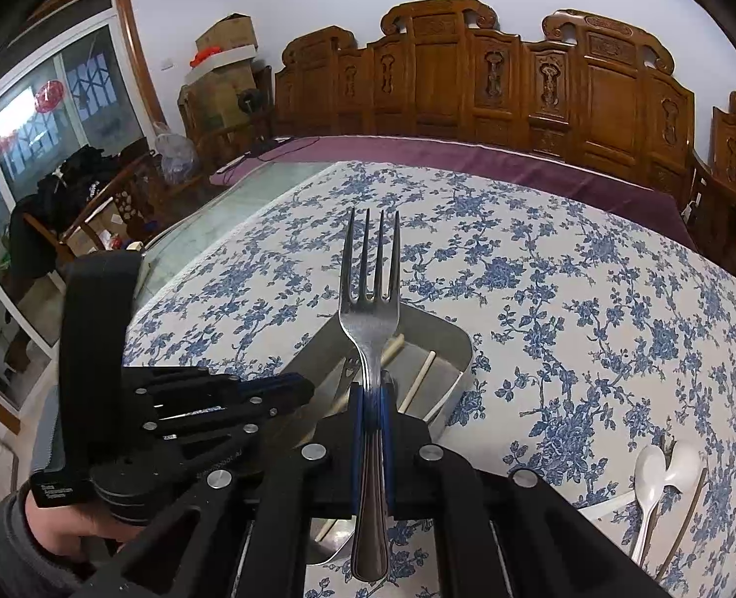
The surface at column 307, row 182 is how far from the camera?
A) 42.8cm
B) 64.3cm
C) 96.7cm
B)

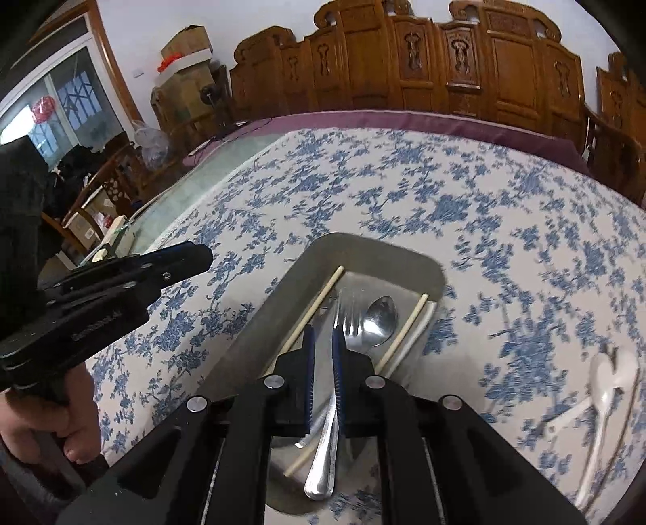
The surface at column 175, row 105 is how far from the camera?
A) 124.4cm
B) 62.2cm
A)

